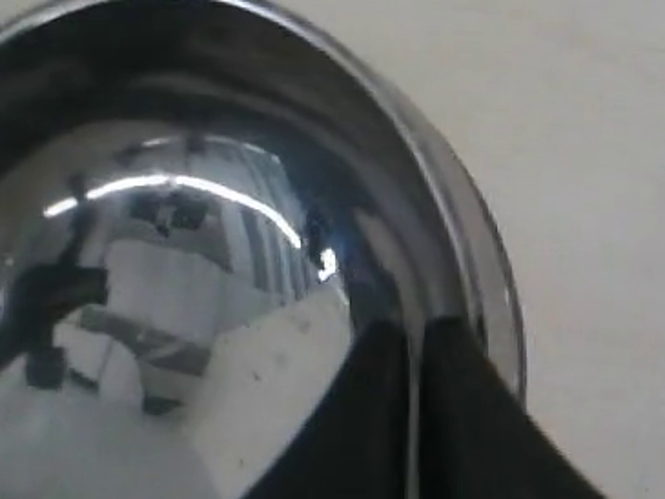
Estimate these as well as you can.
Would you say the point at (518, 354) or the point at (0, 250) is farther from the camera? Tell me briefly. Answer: Probably the point at (518, 354).
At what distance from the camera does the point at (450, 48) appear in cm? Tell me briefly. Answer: 23.4 centimeters, roughly.
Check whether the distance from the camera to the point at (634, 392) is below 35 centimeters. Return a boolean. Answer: true
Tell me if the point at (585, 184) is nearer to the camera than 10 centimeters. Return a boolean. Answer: false
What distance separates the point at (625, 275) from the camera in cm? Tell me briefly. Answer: Roughly 21.5 centimeters.
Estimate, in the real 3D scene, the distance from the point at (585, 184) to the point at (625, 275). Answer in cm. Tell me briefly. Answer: Roughly 2.4 centimeters.
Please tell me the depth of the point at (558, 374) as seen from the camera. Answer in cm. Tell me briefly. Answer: Close to 21.6 centimeters.
